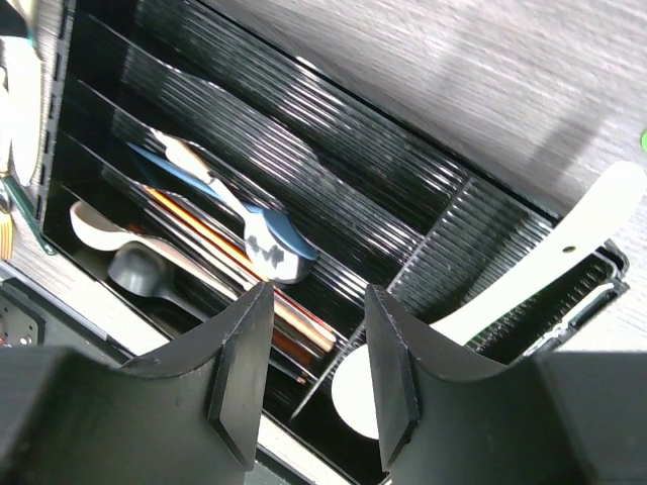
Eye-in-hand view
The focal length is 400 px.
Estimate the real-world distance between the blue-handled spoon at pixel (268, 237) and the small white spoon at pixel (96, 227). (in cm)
I get 13.9 centimeters.

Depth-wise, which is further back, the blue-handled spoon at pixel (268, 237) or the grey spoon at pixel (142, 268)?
the grey spoon

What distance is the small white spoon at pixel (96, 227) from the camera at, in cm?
Estimated at 29.1 centimeters.

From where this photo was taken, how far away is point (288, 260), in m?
0.255 meters, roughly.

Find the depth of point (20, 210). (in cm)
Approximately 37.2 centimeters.

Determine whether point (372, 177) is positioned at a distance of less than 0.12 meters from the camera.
No

